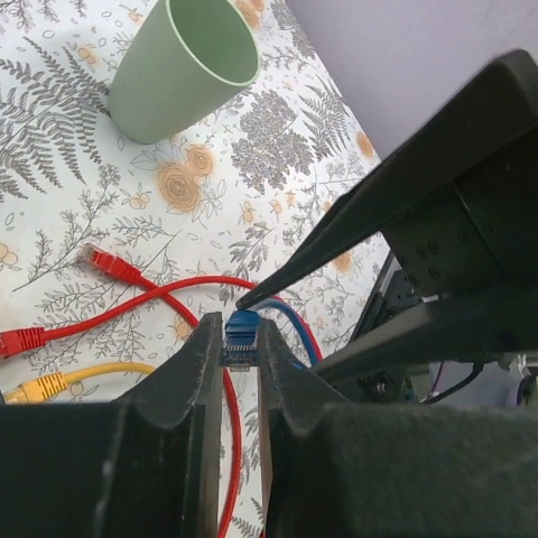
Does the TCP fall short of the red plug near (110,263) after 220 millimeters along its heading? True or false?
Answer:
False
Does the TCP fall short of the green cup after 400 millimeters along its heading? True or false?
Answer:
False
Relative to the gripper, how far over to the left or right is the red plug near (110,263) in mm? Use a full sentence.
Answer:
The arm's lateral step to align the jaws with the red plug near (110,263) is 88 millimeters to the left.
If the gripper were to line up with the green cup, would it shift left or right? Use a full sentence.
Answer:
For alignment with the green cup, the direction of travel is left.
